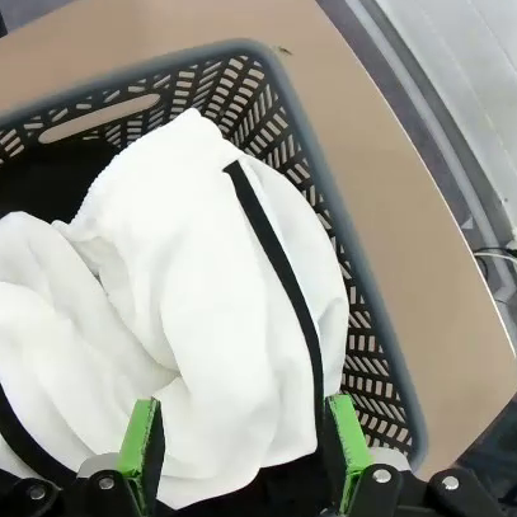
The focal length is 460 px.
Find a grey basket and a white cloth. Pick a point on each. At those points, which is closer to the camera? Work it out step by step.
Grey basket: pixel (231, 80), depth ≈ 29.4 cm
White cloth: pixel (153, 296), depth ≈ 21.0 cm
Comparison: 21.0 < 29.4
Closer to the camera: white cloth
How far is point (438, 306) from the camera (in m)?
0.431
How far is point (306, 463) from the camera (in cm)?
23.9
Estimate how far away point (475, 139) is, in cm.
141.8
